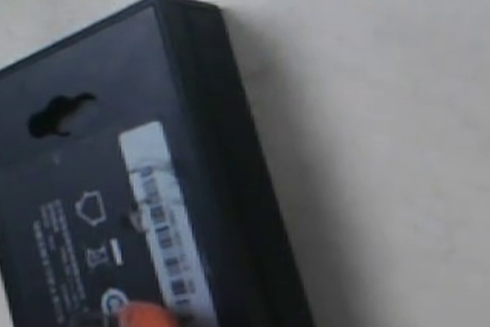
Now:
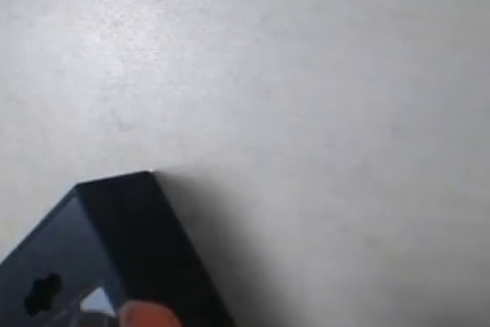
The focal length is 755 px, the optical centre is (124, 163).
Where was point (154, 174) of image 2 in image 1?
[222, 11]
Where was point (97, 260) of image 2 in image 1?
[160, 87]
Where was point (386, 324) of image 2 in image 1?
[472, 238]
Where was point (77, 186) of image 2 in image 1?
out of view
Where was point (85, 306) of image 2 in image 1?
[124, 140]
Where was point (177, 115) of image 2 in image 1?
out of view
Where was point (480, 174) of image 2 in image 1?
out of view
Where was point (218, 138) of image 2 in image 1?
out of view
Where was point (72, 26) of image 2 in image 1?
out of view
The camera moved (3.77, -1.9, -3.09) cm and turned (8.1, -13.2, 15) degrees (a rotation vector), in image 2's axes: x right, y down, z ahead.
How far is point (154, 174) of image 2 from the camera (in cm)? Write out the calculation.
In image 1: (222, 11)
Lens distortion: small
With the camera's turn undone = (222, 11) rotated by (-8.1, 13.2, -15) degrees = (371, 70)
Parallax in x = 371 - 154 = 217 px
Pixels from centre = 371 - 124 = 247 px
Depth = (focal length * move right - pixels from centre * move ahead) / parallax = (755 * 3.77 - 247 * (-3.09)) / 217 = (2846.35 - (-763.23)) / 217 = 3609.58 / 217 = 16.6 cm
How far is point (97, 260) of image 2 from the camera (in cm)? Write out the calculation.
In image 1: (160, 87)
Lens distortion: small
With the camera's turn undone = (160, 87) rotated by (-8.1, 13.2, -15) degrees = (329, 162)
Parallax in x = 329 - 97 = 232 px
Pixels from centre = 329 - 124 = 205 px
Depth = (focal length * move right - pixels from centre * move ahead) / parallax = (755 * 3.77 - 205 * (-3.09)) / 232 = (2846.35 - (-633.45)) / 232 = 3479.8 / 232 = 15.0 cm
